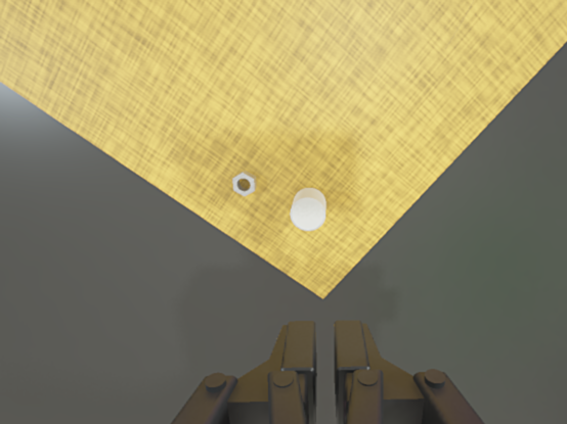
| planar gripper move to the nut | left 2.0 inches, up 0.7 inches |
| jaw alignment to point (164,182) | left 3.9 inches, up 0.8 inches |
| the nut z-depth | 8.8 inches |
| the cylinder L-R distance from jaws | left 0.3 inches |
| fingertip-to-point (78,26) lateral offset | left 5.1 inches |
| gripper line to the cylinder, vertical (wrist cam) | up 0.4 inches |
